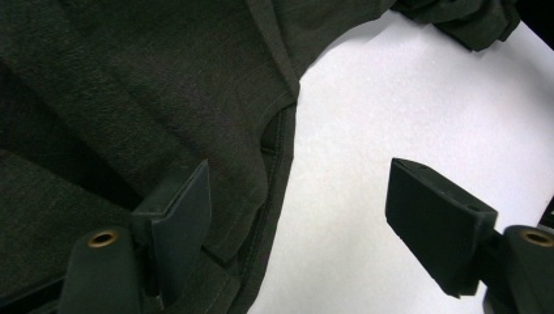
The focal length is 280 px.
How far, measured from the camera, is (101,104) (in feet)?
0.306

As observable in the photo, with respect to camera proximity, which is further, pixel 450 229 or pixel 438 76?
pixel 438 76

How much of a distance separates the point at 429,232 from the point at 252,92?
137 mm

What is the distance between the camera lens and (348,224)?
201mm

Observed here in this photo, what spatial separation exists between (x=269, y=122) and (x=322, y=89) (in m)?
0.064

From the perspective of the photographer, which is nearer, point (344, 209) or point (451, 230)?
point (451, 230)

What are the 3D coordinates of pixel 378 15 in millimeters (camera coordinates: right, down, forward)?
(93, -130, 258)

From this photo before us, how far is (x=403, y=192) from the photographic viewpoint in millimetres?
91

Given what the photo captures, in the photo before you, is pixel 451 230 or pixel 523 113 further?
pixel 523 113

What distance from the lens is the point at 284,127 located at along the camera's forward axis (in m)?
0.204

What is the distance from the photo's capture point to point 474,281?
0.070 metres

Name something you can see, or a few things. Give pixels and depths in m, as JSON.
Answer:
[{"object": "bare white sheet", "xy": [392, 98], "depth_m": 0.255}]

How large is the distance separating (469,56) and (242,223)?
311 mm

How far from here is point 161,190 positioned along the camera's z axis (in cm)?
7.6

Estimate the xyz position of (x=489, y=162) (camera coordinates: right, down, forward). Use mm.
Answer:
(198, 5, 263)

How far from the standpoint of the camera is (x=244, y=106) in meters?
0.181

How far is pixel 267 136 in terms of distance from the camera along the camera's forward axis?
19.8 centimetres
